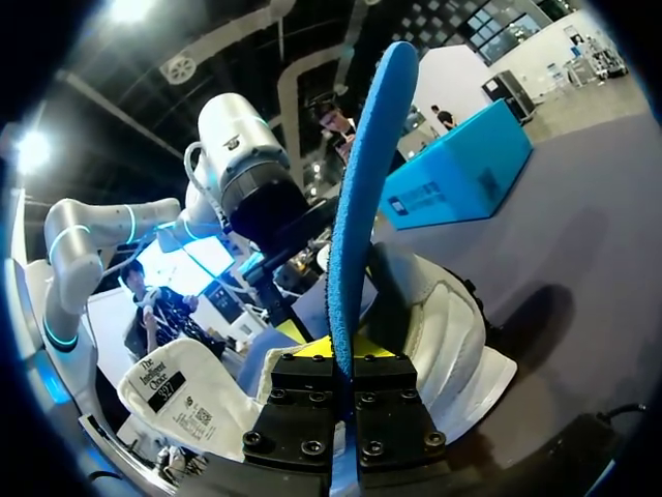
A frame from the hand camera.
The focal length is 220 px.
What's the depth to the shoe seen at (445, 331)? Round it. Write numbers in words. Nine centimetres.
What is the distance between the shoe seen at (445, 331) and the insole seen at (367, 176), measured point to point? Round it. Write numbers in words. Eight centimetres.
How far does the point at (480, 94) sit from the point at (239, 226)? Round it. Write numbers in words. Six hundred one centimetres.
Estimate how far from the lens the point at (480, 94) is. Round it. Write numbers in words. Three hundred forty centimetres.
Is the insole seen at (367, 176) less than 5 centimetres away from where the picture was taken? Nope.
